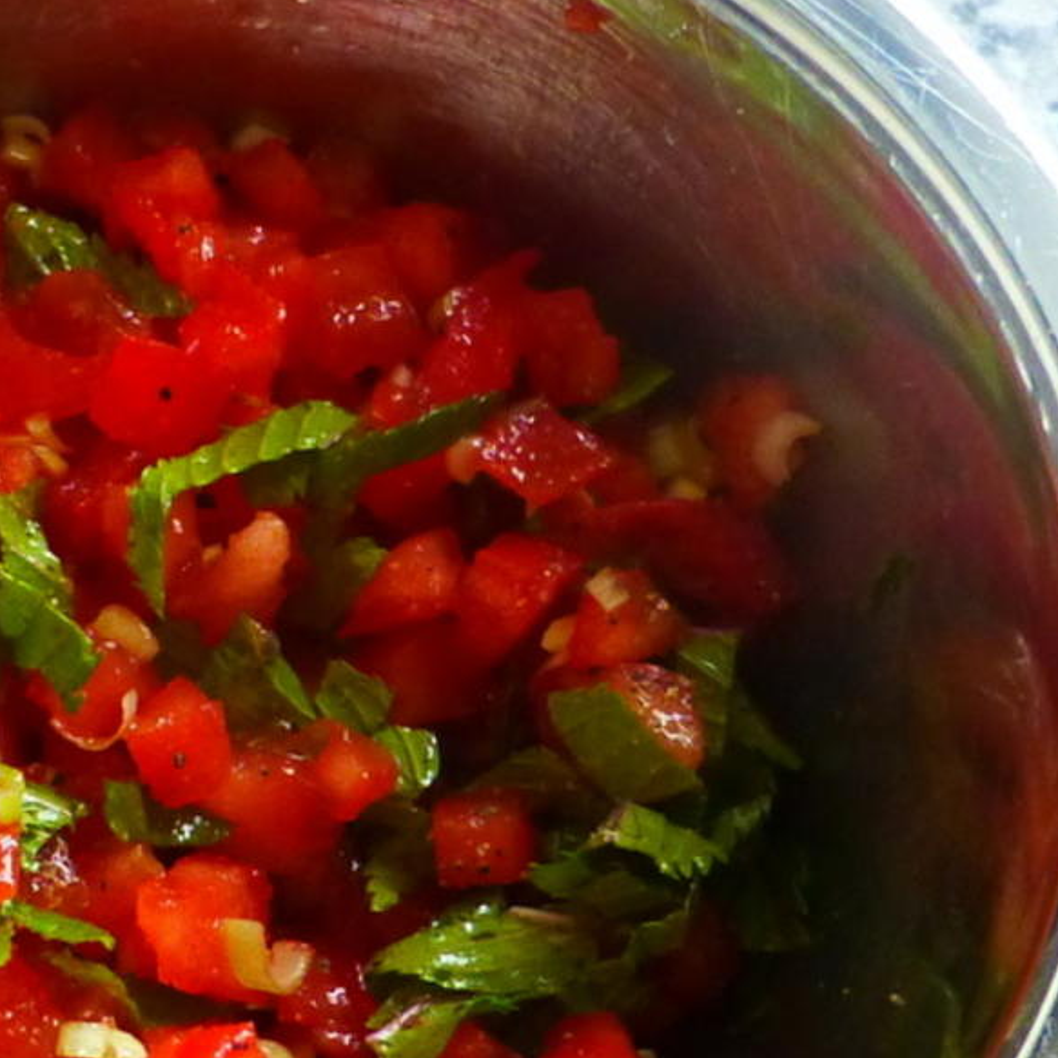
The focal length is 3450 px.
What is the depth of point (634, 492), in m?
0.295
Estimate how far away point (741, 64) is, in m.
0.268
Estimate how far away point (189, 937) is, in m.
0.279
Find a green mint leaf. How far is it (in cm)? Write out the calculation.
Position in the image: (492, 953)
Opposite edges: (380, 953), (597, 953)
Size in pixels = 597 - 380 = 217 px
True size ≈ 1.8 cm
Distance = focal length · true size / size in pixels = 3450 · 1.8 / 217 = 28.6 cm
